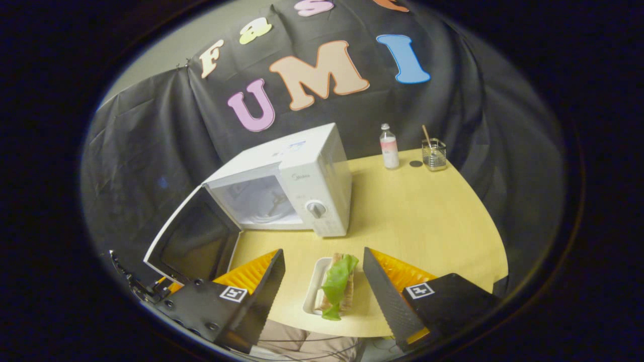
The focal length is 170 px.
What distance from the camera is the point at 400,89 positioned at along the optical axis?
48.2 cm

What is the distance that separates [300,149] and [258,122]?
0.560m

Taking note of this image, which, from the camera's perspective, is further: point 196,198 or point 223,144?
point 223,144

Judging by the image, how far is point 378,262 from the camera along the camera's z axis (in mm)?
107

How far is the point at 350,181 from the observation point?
1.806 ft

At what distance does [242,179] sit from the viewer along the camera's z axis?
34.2 centimetres

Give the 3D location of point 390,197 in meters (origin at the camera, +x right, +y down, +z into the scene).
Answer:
(0.199, 0.043, 0.455)

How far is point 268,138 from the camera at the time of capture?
0.785 meters

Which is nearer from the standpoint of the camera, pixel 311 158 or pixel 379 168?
pixel 311 158

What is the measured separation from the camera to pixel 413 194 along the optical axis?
43.0cm

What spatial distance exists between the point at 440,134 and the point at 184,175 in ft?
4.261

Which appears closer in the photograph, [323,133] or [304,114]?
[323,133]

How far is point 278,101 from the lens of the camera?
24.83 inches

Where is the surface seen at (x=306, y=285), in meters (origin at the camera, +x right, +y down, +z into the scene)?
(-0.036, 0.239, 0.279)

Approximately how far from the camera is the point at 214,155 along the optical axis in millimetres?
929

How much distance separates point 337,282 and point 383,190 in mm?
390

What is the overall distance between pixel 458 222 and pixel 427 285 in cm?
35.0

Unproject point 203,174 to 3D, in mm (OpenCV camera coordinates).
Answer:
(-830, -86, 893)

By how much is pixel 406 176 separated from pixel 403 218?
22.4 cm

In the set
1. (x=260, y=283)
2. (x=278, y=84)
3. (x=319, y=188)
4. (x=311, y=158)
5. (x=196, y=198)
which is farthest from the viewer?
(x=278, y=84)

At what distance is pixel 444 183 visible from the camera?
417 mm

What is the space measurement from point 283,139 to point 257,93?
387mm

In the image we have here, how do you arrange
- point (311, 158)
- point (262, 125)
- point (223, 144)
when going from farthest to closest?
point (223, 144) > point (262, 125) > point (311, 158)
